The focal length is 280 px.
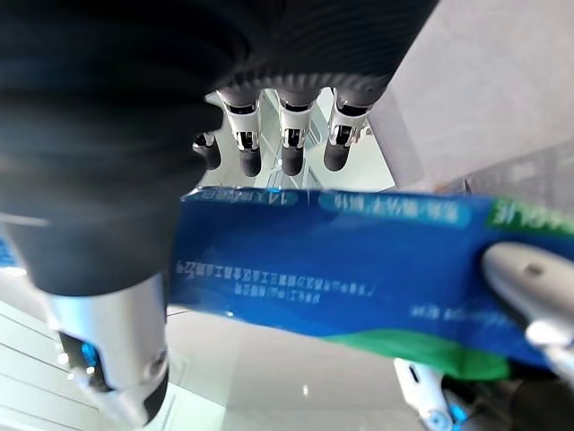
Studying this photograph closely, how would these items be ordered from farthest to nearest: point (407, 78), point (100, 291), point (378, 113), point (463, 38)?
point (378, 113) → point (407, 78) → point (463, 38) → point (100, 291)

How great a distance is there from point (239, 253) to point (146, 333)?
0.039 m

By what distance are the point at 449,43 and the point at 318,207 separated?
1.329 ft

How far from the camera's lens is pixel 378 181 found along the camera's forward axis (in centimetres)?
52.4

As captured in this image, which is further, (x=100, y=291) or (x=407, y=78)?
(x=407, y=78)

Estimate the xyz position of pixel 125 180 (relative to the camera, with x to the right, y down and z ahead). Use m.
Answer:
(-0.028, -0.009, 0.055)

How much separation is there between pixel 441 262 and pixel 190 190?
0.080m

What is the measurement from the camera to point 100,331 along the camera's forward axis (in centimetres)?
7.3

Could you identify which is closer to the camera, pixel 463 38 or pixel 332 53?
pixel 332 53

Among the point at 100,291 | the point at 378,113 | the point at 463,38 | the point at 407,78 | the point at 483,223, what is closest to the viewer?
the point at 100,291

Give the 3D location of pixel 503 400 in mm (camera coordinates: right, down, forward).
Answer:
(167, 124, 206)

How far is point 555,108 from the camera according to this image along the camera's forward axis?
0.384 m

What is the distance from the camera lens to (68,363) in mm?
77

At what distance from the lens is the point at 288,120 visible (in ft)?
0.467

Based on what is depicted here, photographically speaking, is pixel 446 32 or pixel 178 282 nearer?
pixel 178 282

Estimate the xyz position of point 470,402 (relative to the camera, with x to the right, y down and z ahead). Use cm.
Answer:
(15.9, 13.9, 22.9)

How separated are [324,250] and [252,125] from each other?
0.274ft

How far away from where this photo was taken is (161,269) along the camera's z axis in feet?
0.256

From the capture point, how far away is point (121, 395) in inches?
3.29

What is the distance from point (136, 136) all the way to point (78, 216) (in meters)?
0.019

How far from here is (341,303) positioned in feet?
0.370

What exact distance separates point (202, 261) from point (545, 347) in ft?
0.337

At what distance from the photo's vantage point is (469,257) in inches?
3.50
